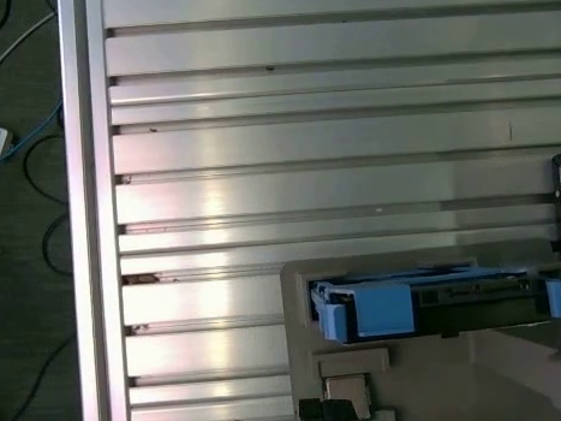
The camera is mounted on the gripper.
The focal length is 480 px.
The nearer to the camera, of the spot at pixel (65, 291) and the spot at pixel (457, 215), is the spot at pixel (457, 215).
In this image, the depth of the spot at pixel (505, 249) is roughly 372 millimeters.
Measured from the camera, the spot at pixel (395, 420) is 354 millimeters away.
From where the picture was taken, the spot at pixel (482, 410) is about 358 millimeters away.
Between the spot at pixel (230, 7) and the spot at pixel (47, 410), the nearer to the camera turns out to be the spot at pixel (230, 7).
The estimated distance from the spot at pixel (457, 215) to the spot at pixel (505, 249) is 46 millimeters.
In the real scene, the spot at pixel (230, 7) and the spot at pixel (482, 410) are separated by 380 millimeters, point to point.
